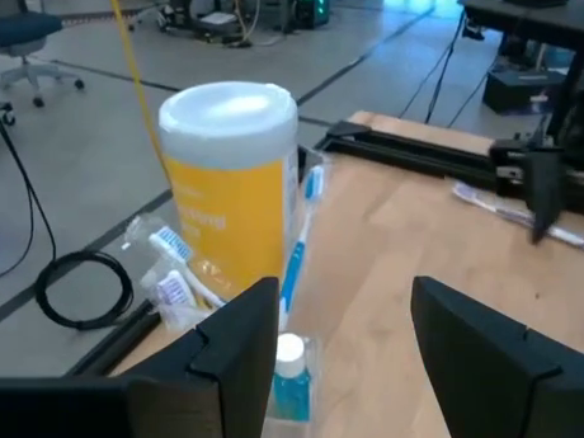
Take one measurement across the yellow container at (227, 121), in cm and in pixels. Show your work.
Actual span ≈ 9.5 cm
Edges: (173, 189), (295, 189)
Apparent span = 295 - 173 = 122 px
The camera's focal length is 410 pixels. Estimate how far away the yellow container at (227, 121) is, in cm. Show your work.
Distance = focal length * actual span / apparent span = 410 * 9.5 / 122 = 31.9 cm
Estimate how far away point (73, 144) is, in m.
2.456
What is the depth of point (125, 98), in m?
3.002
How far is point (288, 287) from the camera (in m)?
0.362
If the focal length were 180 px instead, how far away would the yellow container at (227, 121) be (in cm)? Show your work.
Distance = focal length * actual span / apparent span = 180 * 9.5 / 122 = 14.0 cm
